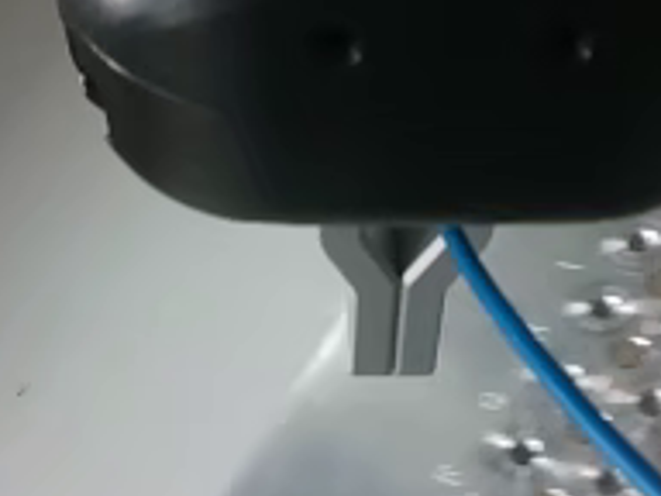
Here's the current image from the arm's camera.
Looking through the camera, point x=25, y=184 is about 1.61 m away.
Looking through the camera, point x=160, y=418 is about 1.19 m away.
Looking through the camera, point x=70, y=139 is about 1.64 m away.
